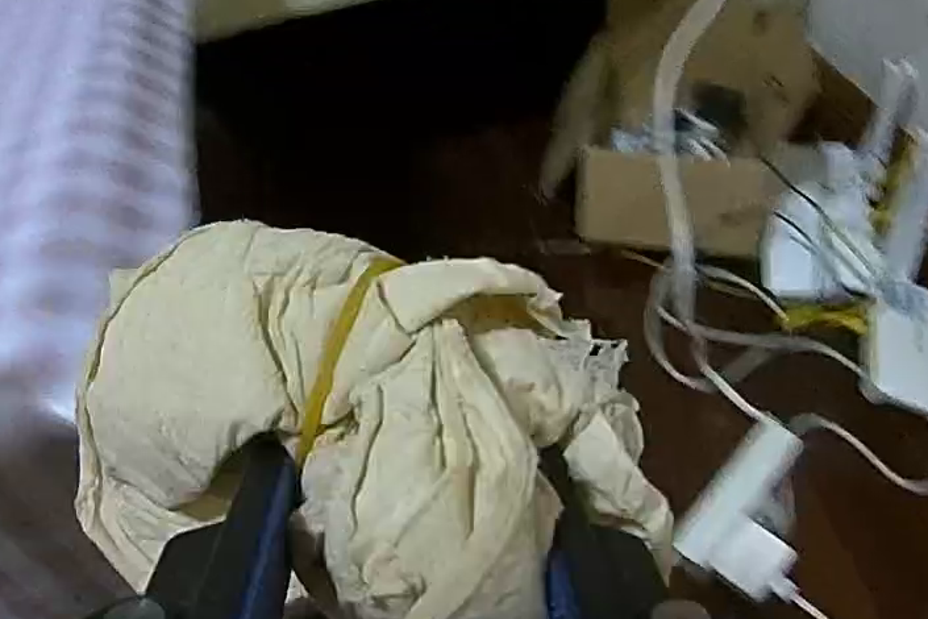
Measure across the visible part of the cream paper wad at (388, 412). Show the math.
Physical size ≈ 5.3 cm
Edge pixels: (332, 617), (431, 260)
Size in the image = √((431 - 332)² + (617 - 260)²) = 370 px
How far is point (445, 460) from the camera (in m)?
0.10
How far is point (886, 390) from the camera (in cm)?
60.3
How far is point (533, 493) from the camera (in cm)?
9.6
